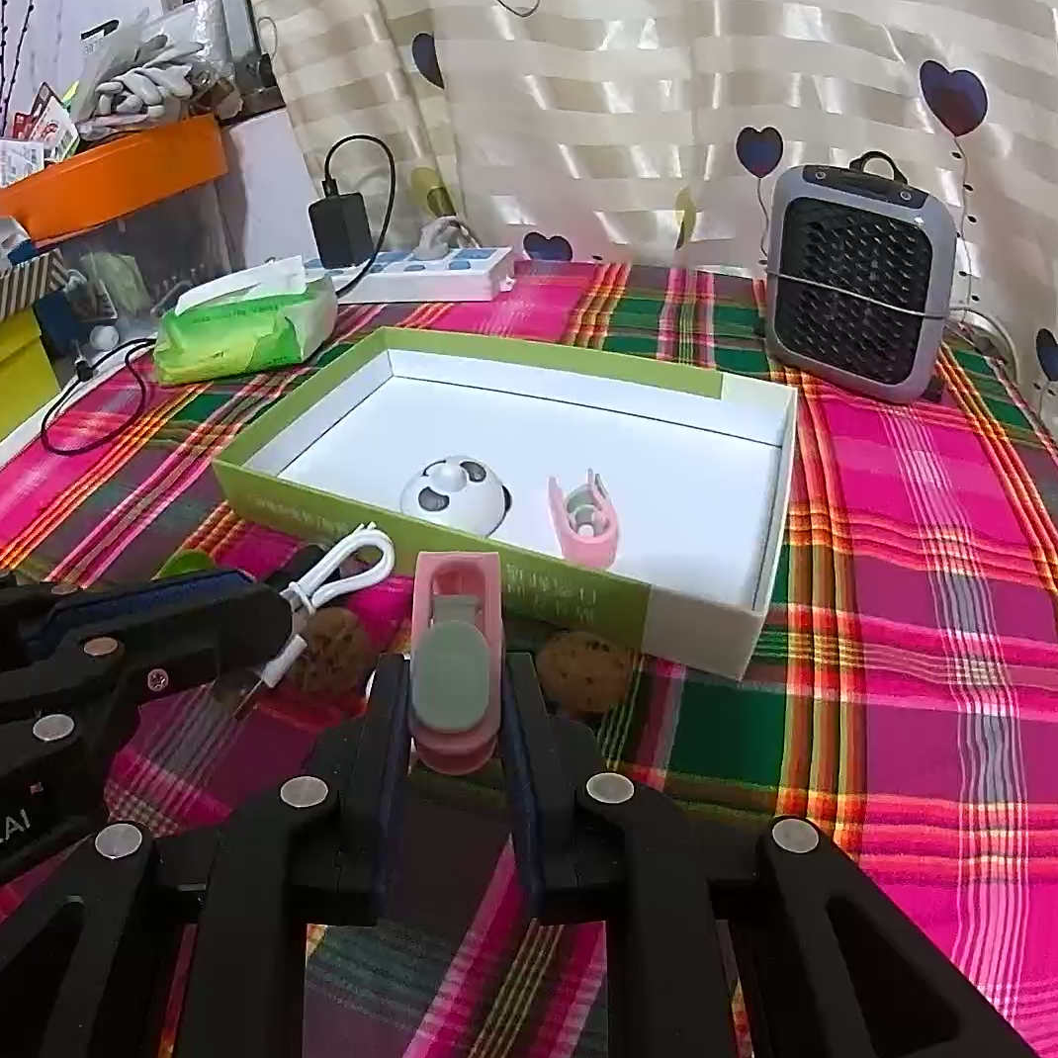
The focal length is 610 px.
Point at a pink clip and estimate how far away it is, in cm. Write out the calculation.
Pixel: (585, 514)
Edge pixels: (554, 526), (616, 517)
Span in the image = sqrt((616 - 554)^2 + (526 - 517)^2) = 63 px
True span: about 2.5 cm
Depth = focal length * true span / span in the image = 610 * 2.5 / 63 = 24.2 cm
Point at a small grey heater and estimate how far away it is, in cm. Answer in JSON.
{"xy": [859, 246], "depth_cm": 25.6}
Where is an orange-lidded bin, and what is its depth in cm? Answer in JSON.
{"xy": [134, 171], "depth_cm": 45.7}
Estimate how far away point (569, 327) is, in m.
0.41
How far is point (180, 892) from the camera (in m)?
0.06
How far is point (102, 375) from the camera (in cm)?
50.8
